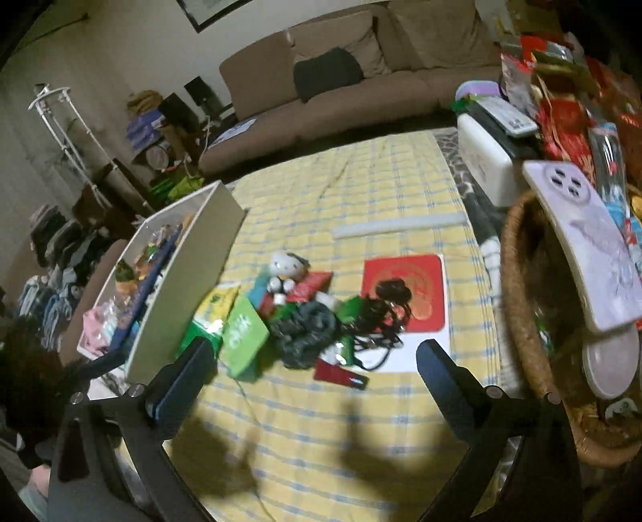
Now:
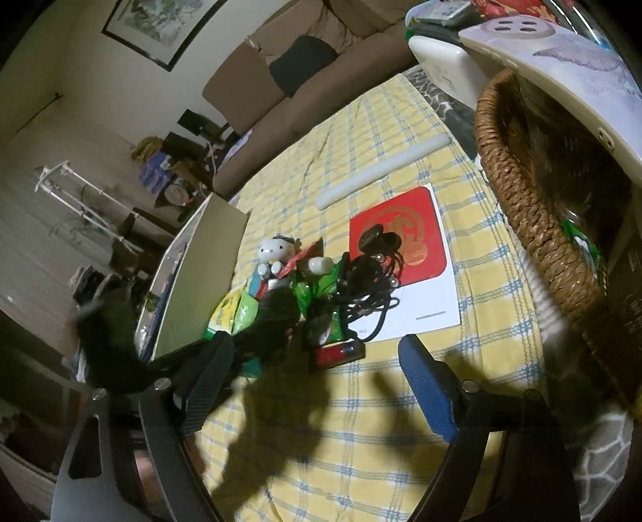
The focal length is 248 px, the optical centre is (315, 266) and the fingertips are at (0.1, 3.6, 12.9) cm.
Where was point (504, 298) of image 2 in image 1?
[481, 358]
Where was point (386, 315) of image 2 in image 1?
[390, 353]
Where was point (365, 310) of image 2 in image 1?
[374, 345]
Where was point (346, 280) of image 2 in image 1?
[364, 318]
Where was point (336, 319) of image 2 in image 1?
[345, 347]
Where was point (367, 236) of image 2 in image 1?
[387, 285]
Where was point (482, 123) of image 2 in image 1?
[508, 238]
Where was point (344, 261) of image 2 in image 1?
[363, 301]
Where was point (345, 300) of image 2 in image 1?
[356, 333]
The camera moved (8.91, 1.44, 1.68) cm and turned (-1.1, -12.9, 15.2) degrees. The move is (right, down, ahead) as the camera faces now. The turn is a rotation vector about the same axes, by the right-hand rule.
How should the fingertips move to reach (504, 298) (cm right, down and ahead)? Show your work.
In image 1: (481, 358)
Lens distortion: too large to triangulate
Depth ≈ 12.8 cm
Right of the camera ≈ 12.5 cm
Down from the camera ≈ 2.1 cm
From the fingertips = (right, down, depth) - fingertips = (12.5, 2.1, 12.8) - (0.1, 3.6, 12.9) = (12.4, -1.5, -0.1) cm
If I closed now, would that point be between the fingertips? no
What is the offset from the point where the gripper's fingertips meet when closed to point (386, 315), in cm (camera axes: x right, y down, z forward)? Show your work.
In image 1: (390, 353)
Lens distortion: too large to triangulate
Depth ≈ 19.1 cm
Right of the camera ≈ 5.7 cm
Down from the camera ≈ 4.0 cm
From the fingertips = (right, down, depth) - fingertips = (5.7, 4.0, 19.1) - (0.1, 3.6, 12.9) = (5.6, 0.4, 6.2) cm
If I closed now, would that point be between the fingertips? no
